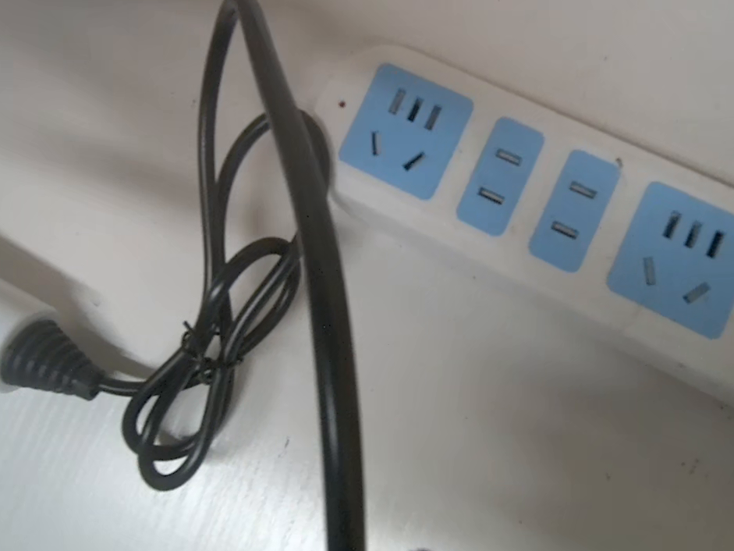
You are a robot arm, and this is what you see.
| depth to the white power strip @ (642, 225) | 16.1 centimeters |
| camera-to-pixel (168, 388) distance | 18.8 centimeters |
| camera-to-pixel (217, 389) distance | 18.6 centimeters |
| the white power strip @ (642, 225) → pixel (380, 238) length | 8.4 centimeters |
